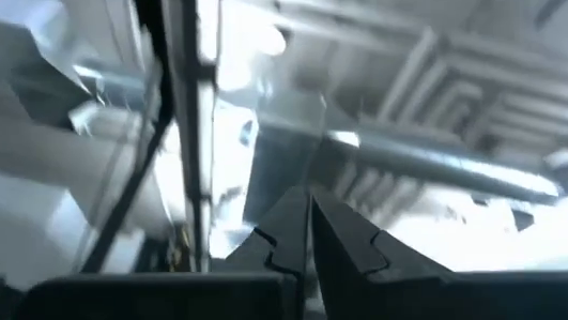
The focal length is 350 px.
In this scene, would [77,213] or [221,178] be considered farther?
[77,213]

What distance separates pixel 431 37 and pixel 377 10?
0.374m

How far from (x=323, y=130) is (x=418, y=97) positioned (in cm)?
67.4

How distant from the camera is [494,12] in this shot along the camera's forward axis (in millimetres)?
1823

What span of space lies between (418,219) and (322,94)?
155.2 cm

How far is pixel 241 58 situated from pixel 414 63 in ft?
3.551

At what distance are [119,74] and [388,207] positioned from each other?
238.7 cm

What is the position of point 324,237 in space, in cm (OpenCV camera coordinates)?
(1.0, 1.9, 8.5)

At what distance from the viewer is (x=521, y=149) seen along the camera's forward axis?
2524mm

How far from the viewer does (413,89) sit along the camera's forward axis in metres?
2.267

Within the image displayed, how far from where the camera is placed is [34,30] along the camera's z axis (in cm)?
214.2

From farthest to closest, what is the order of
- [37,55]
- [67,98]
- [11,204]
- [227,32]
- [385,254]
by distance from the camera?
[11,204], [67,98], [37,55], [227,32], [385,254]

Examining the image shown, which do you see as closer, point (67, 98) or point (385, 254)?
point (385, 254)

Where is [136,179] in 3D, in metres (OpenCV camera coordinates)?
(-0.395, 0.051, 0.931)

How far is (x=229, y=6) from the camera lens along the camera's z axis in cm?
196.0

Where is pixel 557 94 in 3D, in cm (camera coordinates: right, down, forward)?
(173.7, -41.4, 217.9)

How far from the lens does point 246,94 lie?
2.408 m

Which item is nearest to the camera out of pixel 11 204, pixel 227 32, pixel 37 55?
pixel 227 32

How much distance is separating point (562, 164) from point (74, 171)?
426.0cm

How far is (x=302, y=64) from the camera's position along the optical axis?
7.222 feet

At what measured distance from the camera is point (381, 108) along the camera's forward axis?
2.404 metres

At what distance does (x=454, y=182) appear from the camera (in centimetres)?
263.5
